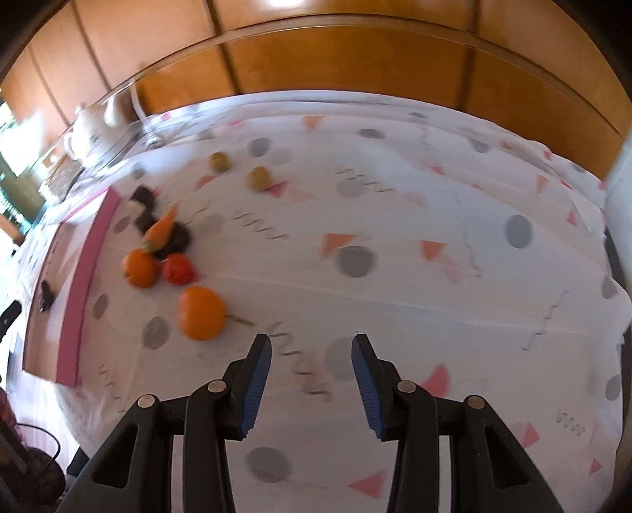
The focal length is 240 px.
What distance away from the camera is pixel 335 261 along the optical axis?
196 mm

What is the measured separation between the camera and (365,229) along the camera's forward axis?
208 mm

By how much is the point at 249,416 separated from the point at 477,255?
21.5 cm

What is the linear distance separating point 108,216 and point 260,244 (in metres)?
0.266

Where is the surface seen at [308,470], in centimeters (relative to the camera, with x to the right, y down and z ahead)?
(-0.2, 13.0, 12.3)

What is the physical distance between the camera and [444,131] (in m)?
0.214

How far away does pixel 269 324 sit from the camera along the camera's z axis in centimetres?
17.8

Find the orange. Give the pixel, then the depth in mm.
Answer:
(200, 313), 154 mm

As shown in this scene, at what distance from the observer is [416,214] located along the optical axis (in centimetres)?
21.0

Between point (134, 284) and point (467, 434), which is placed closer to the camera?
point (467, 434)

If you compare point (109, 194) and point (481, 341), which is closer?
point (481, 341)

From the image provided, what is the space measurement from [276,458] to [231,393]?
9.9 cm

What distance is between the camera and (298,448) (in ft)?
0.434

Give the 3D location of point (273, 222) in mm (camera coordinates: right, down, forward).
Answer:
(-35, -49, 223)

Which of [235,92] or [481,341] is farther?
[235,92]

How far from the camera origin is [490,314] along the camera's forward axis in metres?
0.156

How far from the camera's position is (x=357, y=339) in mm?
109

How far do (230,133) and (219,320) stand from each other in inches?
10.14
